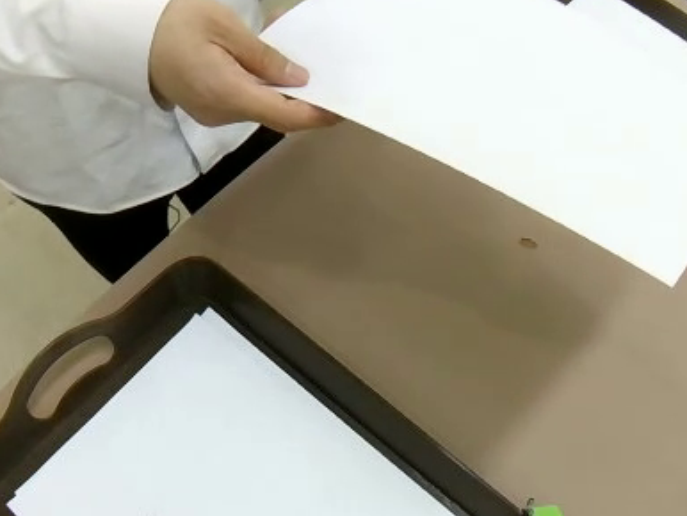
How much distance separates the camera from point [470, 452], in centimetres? about 46.2 centimetres
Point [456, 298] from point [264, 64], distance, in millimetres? about 262 millimetres
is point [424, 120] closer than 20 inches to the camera yes
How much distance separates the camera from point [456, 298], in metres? about 0.529 metres
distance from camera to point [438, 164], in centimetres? about 60.2 centimetres
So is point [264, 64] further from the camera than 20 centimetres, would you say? yes
